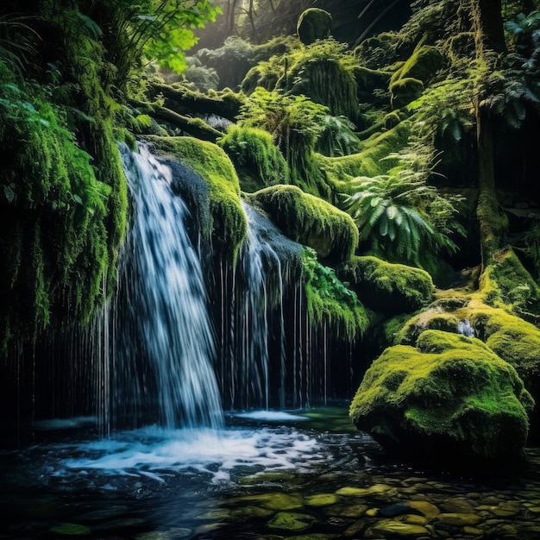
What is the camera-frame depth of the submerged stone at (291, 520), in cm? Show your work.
Edges: (269, 520), (312, 524)
True span parallel to the image plane ≈ 28.1 cm
Span in pixels = √((312 - 269)² + (524 - 520)²) = 43 px
Focal length ≈ 440 px
Distance from the camera = focal length × true span / span in pixels = 440 × 28.1 / 43 = 287.5 cm
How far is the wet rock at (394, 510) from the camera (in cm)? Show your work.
Edges: (378, 514), (409, 505)
True span parallel to the image plane ≈ 21.7 cm
Span in pixels = √((409 - 378)² + (514 - 505)²) = 32 px
Distance from the camera = focal length × true span / span in pixels = 440 × 21.7 / 32 = 298.4 cm
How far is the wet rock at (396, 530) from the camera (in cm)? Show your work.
Edges: (367, 529), (429, 533)
True span parallel to the image plane ≈ 38.0 cm
Span in pixels = √((429 - 367)² + (533 - 529)²) = 62 px
Distance from the camera = focal length × true span / span in pixels = 440 × 38.0 / 62 = 269.7 cm
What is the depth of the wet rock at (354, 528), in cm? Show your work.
Edges: (346, 537), (365, 521)
True span parallel to the image plane ≈ 15.5 cm
Span in pixels = √((365 - 346)² + (537 - 521)²) = 25 px
Distance from the camera = focal length × true span / span in pixels = 440 × 15.5 / 25 = 272.8 cm
